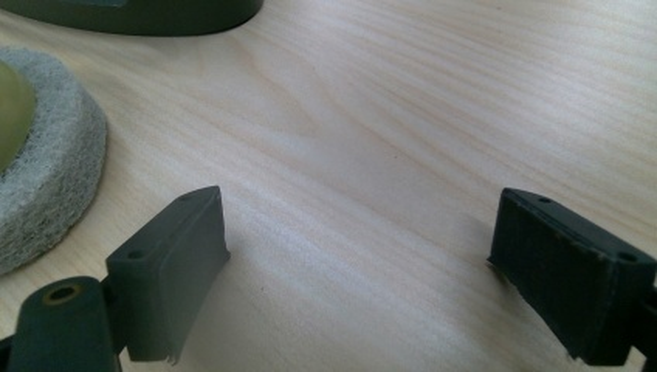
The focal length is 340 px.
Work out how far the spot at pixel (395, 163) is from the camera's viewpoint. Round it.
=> Looks like 12cm.
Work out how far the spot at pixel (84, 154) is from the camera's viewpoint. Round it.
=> Looks like 11cm.
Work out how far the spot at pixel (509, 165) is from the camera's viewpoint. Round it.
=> Looks like 12cm.
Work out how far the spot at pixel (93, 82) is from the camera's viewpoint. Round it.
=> Looks like 14cm.
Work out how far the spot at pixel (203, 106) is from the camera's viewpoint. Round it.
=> Looks like 13cm.
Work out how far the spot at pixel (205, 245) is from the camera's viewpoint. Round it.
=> Looks like 8cm.
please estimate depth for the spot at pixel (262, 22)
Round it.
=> 15cm, roughly.
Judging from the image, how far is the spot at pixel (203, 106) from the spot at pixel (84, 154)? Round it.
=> Roughly 4cm.
